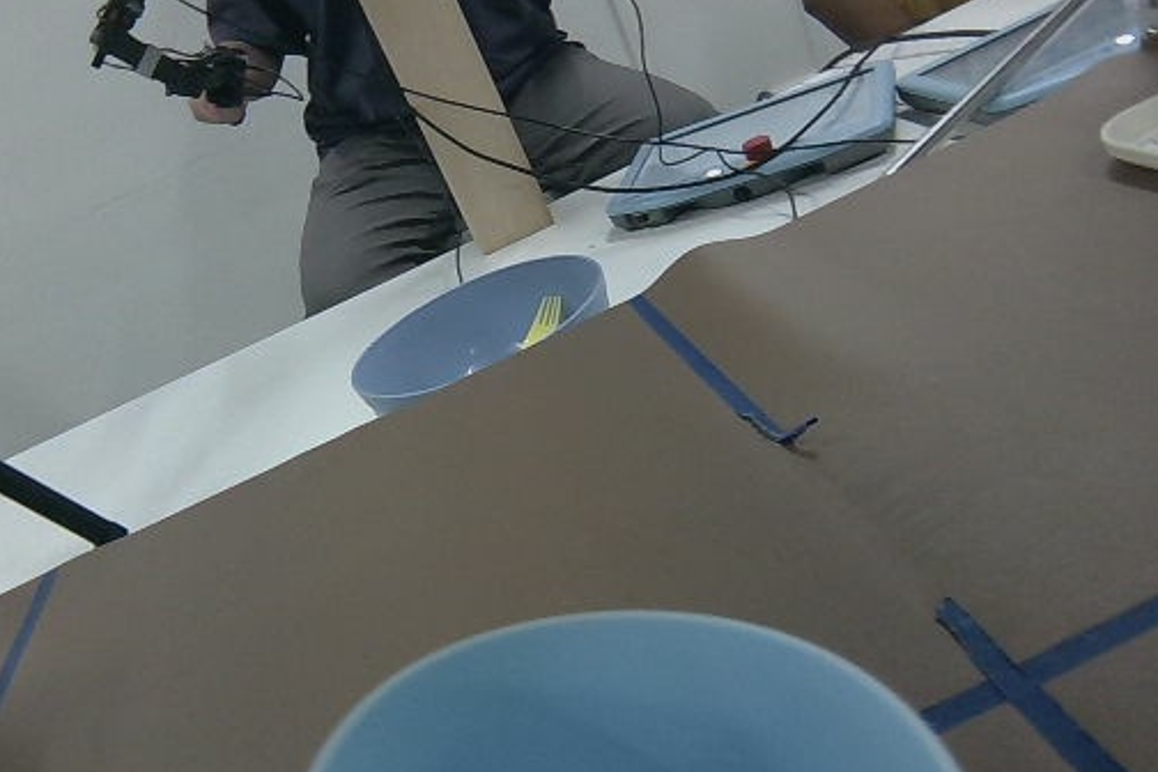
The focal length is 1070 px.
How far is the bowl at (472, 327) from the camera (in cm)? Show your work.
Real span ≈ 19.7 cm
Edge pixels: (352, 384), (599, 266)
Span in pixels = sqrt((599 - 352)^2 + (384 - 266)^2) = 274 px
Depth = focal length * real span / span in pixels = 1070 * 19.7 / 274 = 76.9 cm
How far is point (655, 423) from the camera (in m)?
0.519
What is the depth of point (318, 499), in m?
0.596
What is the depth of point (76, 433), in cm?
128.7
